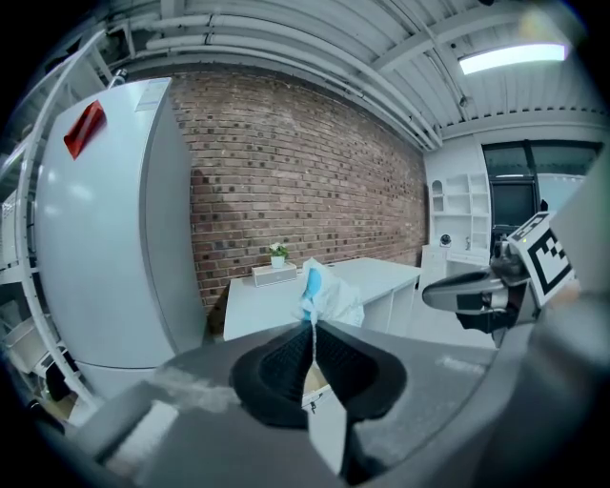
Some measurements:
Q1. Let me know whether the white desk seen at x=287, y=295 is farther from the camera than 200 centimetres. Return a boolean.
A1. false

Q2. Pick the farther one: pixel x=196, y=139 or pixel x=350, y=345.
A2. pixel x=196, y=139

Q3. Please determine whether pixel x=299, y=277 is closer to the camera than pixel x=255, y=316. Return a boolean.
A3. false

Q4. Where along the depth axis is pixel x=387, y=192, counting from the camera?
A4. 150.3 centimetres

